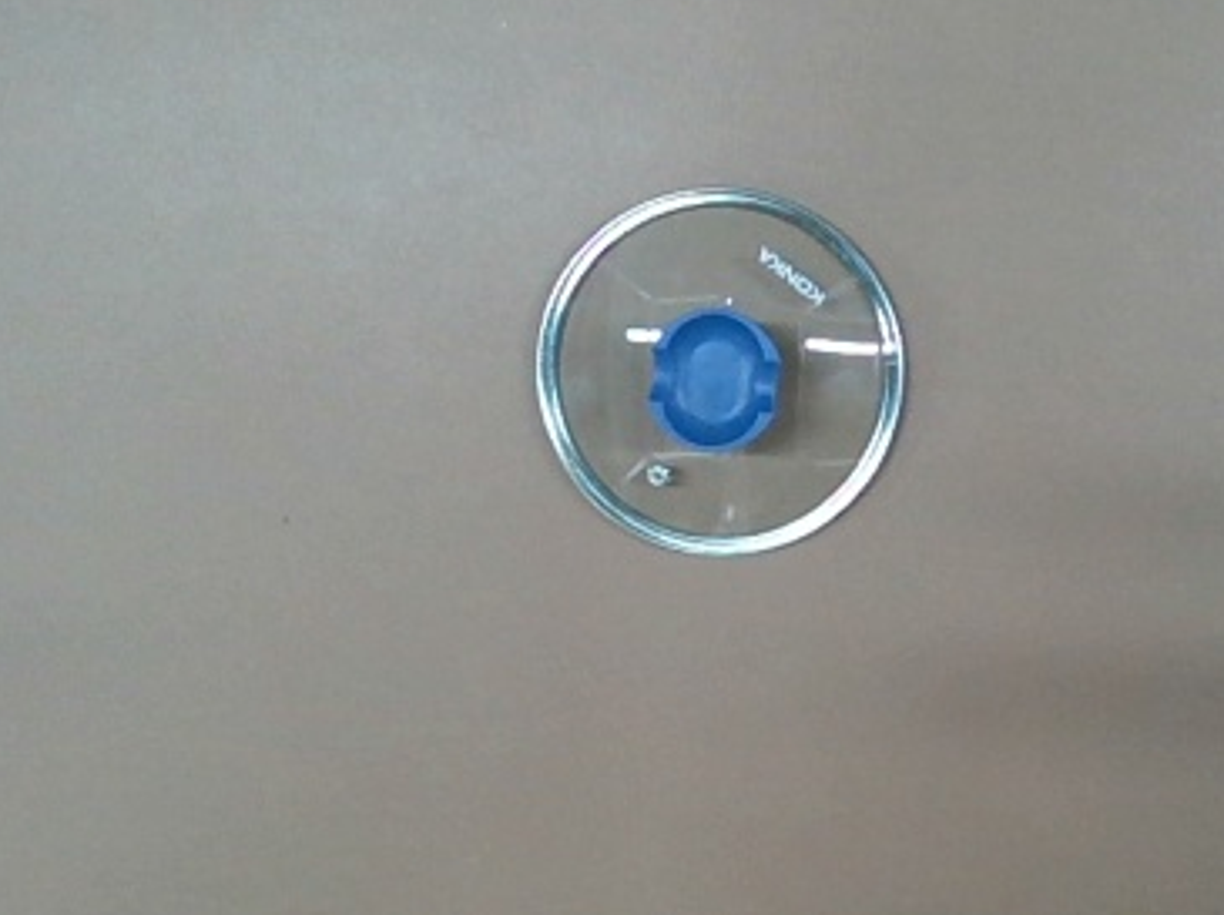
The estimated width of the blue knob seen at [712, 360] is 5.4 cm.
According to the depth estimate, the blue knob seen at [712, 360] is 56.1 cm from the camera.
